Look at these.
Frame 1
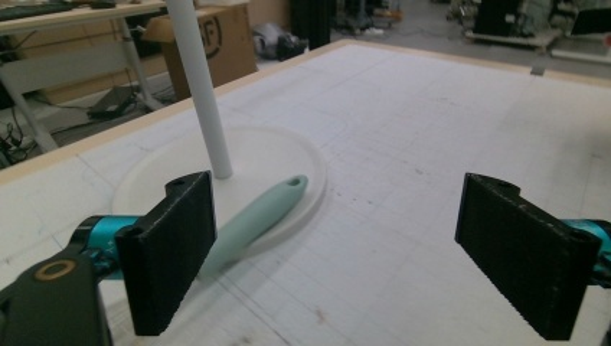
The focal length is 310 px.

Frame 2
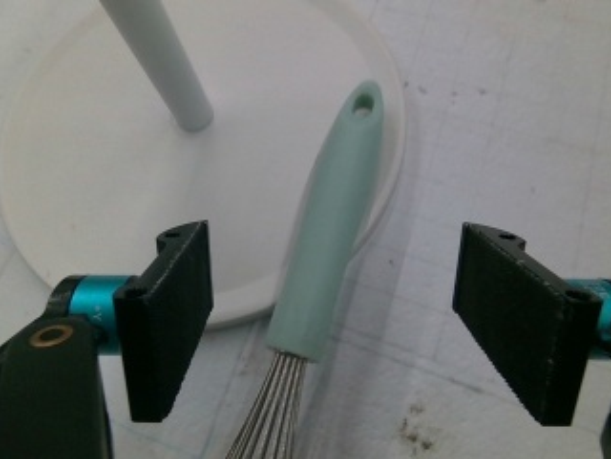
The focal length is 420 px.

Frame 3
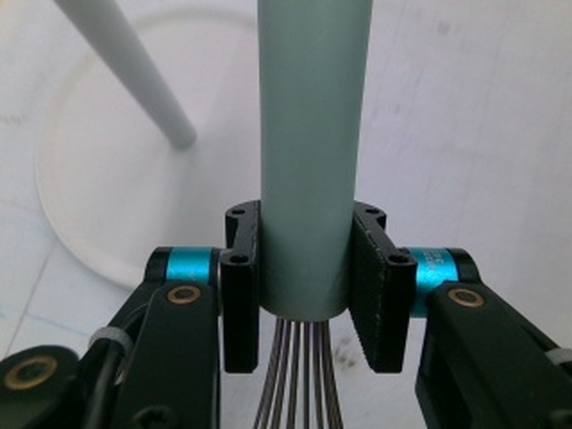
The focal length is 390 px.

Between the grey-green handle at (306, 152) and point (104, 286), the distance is 21.8cm.
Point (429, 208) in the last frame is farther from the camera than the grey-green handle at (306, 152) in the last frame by 17.9cm.
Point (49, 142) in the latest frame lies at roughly 26.3cm from the camera.
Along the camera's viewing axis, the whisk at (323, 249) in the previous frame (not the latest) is 16.2cm out.
